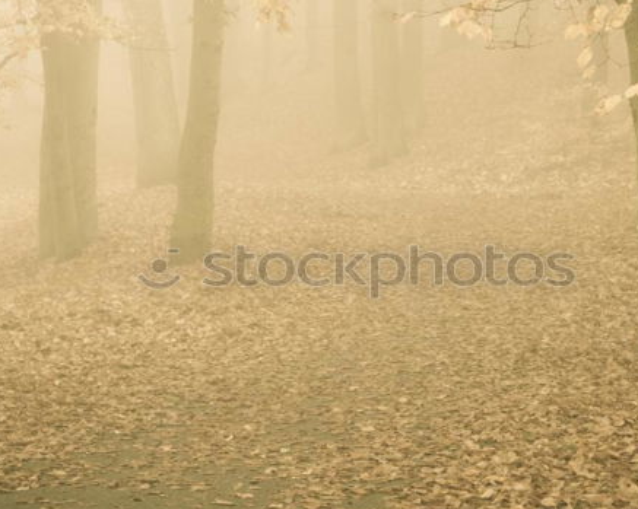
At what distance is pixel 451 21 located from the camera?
7.27 m

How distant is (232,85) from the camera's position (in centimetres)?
3995

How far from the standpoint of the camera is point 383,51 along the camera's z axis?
85.9ft

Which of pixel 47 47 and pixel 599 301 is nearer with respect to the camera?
pixel 599 301

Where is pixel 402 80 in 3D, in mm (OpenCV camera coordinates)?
(2863, -5961, 27871)

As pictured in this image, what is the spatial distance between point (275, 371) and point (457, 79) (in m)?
23.5

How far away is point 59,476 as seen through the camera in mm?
7633

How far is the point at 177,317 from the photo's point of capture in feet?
44.3

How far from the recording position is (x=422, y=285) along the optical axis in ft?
49.5

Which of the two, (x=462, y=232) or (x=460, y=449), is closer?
(x=460, y=449)

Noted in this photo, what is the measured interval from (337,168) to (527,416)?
66.0ft

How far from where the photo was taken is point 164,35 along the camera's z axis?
84.4ft

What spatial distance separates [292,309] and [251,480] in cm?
644

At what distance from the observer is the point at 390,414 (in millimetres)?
9015

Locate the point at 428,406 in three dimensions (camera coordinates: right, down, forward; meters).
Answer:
(1.25, 1.73, 9.16)

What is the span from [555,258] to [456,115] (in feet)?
48.0

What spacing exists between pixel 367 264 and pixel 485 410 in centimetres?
770

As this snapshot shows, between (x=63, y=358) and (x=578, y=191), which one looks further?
(x=578, y=191)

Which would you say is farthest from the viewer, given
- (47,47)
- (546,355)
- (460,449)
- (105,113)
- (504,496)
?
(105,113)

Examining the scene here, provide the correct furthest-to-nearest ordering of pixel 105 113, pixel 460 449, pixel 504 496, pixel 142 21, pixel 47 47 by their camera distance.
pixel 105 113
pixel 142 21
pixel 47 47
pixel 460 449
pixel 504 496

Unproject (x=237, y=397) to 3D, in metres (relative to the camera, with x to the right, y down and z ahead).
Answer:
(-1.01, 1.78, 10.09)

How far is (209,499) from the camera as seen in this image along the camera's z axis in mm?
7075

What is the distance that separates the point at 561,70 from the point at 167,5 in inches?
1090
